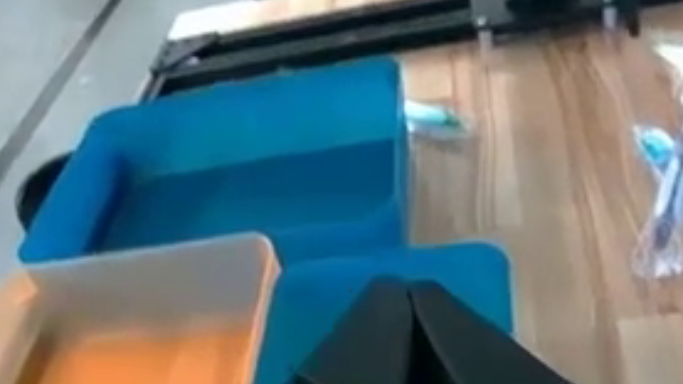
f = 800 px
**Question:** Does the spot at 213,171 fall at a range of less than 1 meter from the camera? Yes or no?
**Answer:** yes

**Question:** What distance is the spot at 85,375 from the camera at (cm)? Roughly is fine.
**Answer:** Roughly 51 centimeters from the viewpoint.

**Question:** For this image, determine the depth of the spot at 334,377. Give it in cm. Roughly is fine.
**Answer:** Approximately 8 centimeters.

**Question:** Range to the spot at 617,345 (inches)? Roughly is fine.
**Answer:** Looks like 17 inches.

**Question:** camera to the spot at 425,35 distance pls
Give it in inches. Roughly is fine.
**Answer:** 29 inches, roughly.

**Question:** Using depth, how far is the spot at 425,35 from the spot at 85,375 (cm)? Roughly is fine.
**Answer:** That's roughly 42 centimeters.

